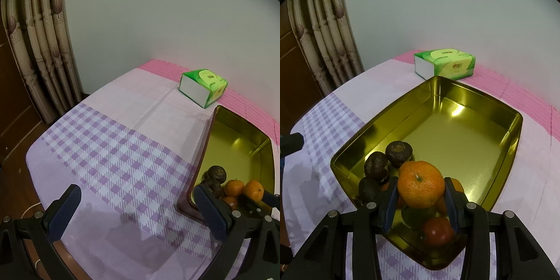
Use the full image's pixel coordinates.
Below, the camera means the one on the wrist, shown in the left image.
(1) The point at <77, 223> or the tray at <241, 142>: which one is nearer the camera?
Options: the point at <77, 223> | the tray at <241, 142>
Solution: the point at <77, 223>
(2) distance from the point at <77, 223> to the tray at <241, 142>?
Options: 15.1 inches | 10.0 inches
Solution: 15.1 inches
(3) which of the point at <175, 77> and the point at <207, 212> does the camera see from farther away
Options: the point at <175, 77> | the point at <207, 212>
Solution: the point at <175, 77>
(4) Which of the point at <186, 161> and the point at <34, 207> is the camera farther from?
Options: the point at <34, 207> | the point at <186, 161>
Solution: the point at <34, 207>
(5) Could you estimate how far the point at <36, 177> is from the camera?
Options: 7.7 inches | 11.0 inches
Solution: 7.7 inches
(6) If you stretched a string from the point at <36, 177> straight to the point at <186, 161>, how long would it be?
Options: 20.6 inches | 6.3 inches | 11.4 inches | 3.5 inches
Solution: 11.4 inches
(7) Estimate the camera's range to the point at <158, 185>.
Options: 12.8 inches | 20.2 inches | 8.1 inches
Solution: 8.1 inches
